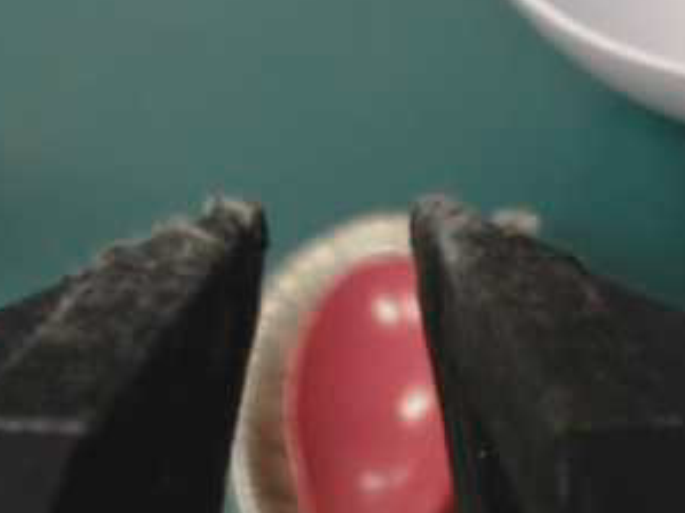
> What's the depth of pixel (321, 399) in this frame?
Around 295 mm
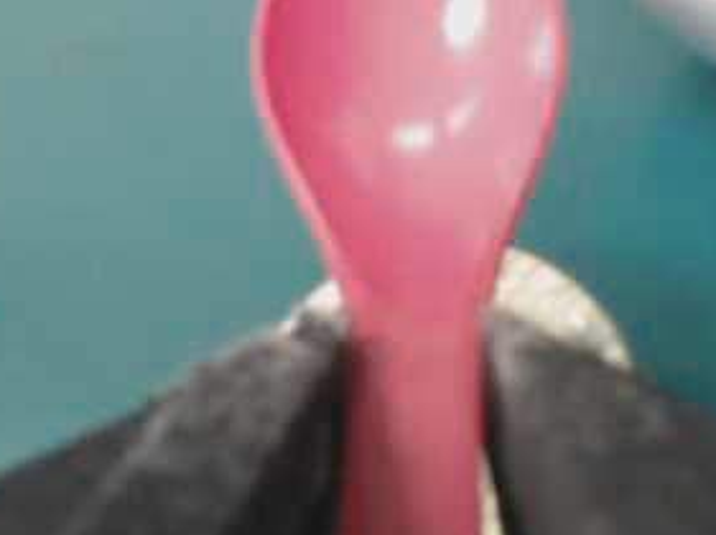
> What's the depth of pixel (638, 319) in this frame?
Around 291 mm
